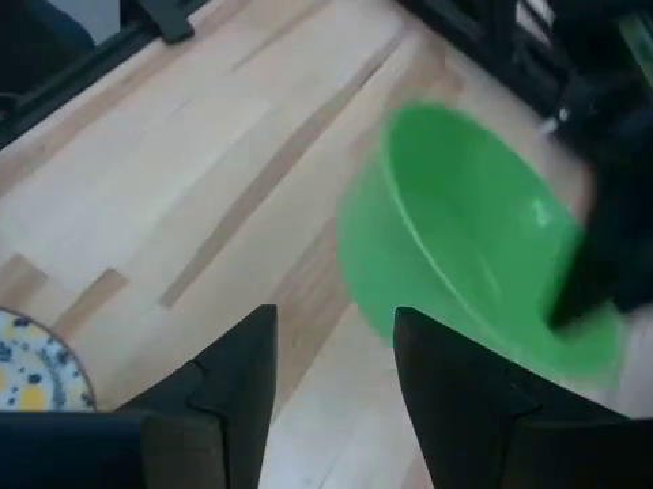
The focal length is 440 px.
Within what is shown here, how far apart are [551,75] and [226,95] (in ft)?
1.063

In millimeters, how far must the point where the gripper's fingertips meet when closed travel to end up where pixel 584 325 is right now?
120

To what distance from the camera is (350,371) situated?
0.284 m

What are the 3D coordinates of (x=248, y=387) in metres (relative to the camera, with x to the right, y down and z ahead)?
(-0.013, 0.023, 0.071)

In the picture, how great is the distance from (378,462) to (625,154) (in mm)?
210

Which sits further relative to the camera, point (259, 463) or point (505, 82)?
point (505, 82)

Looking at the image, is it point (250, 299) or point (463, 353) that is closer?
point (463, 353)

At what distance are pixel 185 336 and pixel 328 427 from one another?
102 millimetres

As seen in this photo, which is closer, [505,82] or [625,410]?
[625,410]

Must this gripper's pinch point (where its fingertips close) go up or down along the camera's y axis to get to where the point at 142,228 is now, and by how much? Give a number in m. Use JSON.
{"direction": "up", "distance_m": 0.029}

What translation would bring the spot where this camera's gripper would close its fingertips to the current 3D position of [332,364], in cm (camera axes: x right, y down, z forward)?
(-0.1, 5.7, 17.2)

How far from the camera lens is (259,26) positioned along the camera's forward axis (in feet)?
1.191

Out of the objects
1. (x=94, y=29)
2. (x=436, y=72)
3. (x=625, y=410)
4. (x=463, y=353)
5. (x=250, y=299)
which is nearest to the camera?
(x=463, y=353)

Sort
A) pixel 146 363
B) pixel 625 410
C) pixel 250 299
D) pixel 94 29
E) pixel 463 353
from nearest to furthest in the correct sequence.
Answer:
pixel 463 353 < pixel 146 363 < pixel 250 299 < pixel 94 29 < pixel 625 410

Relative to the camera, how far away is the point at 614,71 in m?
0.170

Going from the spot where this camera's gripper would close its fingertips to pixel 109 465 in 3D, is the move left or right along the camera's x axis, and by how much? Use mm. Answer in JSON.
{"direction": "left", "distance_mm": 22}

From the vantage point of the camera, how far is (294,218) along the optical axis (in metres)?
0.310

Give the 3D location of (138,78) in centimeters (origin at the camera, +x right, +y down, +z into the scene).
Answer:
(-13.4, -11.8, 30.4)

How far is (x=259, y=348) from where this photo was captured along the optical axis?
80mm

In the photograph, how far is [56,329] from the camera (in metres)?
0.231

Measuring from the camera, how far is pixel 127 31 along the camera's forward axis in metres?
0.313

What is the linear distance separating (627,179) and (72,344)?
27.4 centimetres

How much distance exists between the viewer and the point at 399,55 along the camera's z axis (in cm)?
41.1

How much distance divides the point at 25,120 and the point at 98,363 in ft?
0.526

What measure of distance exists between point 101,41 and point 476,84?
0.332 metres

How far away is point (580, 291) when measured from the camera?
0.181 metres

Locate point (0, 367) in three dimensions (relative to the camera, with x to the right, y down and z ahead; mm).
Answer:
(-155, 59, 199)
